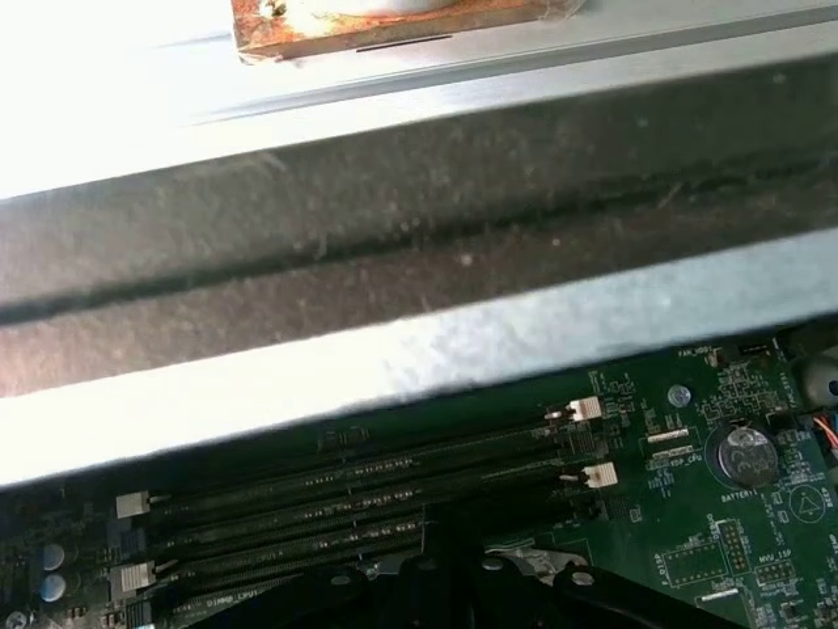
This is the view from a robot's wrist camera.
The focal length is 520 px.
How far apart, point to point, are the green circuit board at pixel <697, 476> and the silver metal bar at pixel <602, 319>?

The distance of the green circuit board at pixel <697, 476> from the silver metal bar at pixel <602, 319> is about 17.4 cm.

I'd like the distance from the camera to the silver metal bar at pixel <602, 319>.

In this image, the depth of the silver metal bar at pixel <602, 319> is roughly 3.4 cm.

